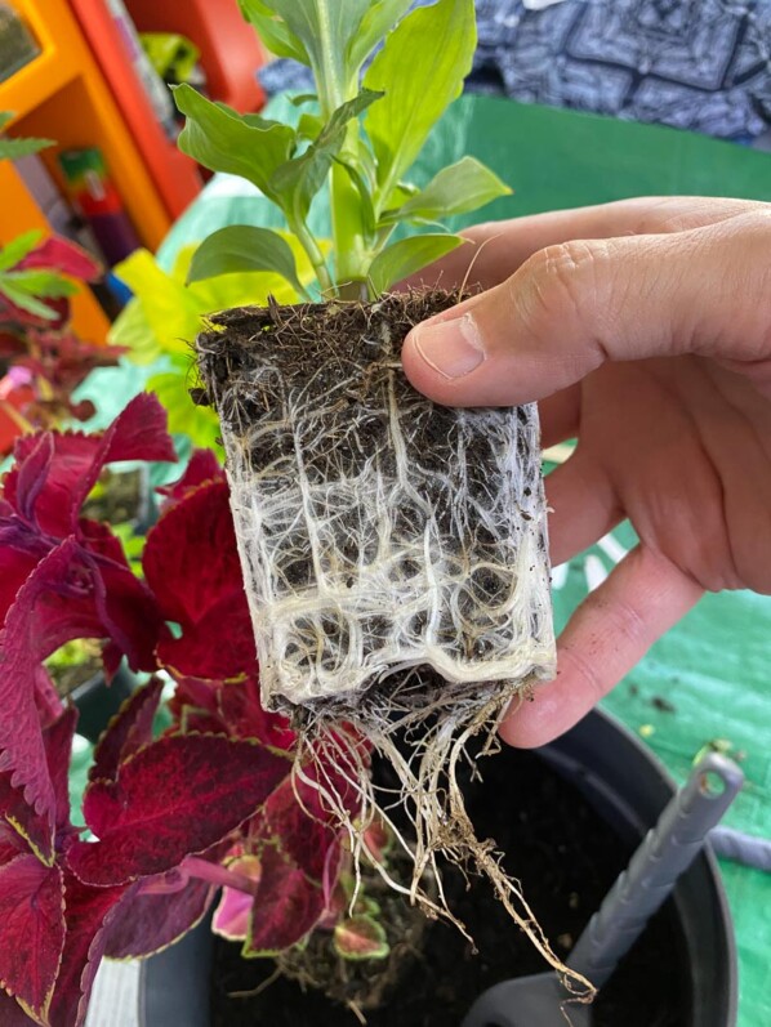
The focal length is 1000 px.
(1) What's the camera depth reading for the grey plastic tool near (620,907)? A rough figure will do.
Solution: The camera is 30 cm from the grey plastic tool near (620,907).
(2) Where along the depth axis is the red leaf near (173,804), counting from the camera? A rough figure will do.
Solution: The camera is 26 cm from the red leaf near (173,804).
